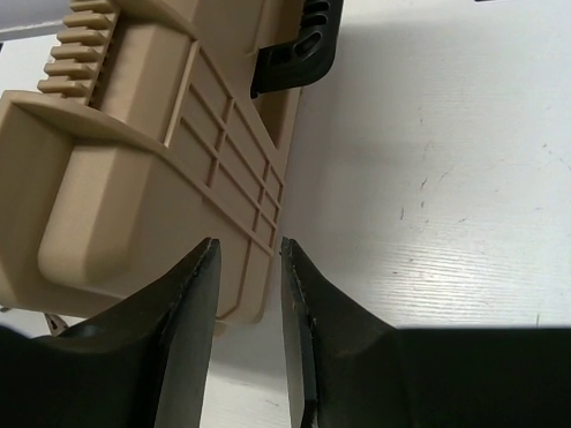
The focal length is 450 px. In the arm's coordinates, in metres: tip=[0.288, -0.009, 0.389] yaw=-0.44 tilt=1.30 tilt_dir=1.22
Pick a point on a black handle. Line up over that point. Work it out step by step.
Black handle: at (295, 64)
Going straight down, the gripper lands at: (381, 345)
Error right in the image: about -0.001 m
Error up in the image: about 0.126 m
Image right, in the arm's axes = (cos(yaw), sin(yaw)) = (cos(-0.44), sin(-0.44)) = (0.905, -0.426)
Image up, in the arm's axes = (-sin(yaw), cos(yaw)) = (0.426, 0.905)
Move = error right * image right + error up * image up = -0.001 * (0.905, -0.426) + 0.126 * (0.426, 0.905) = (0.053, 0.114) m
Goal = tip + move = (0.288, -0.009) + (0.053, 0.114) = (0.341, 0.105) m
Distance to move = sqrt(0.053^2 + 0.114^2) = 0.126 m
Lined up to begin with (within 0.02 m)? 0.126 >= 0.02, so no
